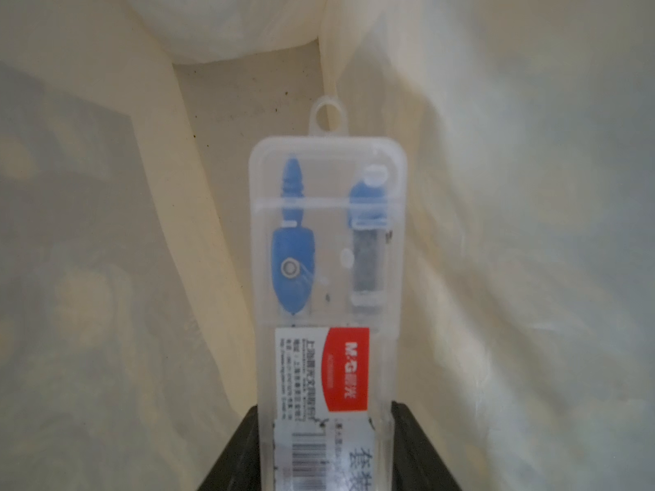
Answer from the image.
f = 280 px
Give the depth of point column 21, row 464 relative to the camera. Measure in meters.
Approx. 0.080 m.

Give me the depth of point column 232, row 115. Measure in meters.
Approx. 0.220 m.

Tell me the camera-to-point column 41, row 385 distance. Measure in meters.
Approx. 0.089 m.

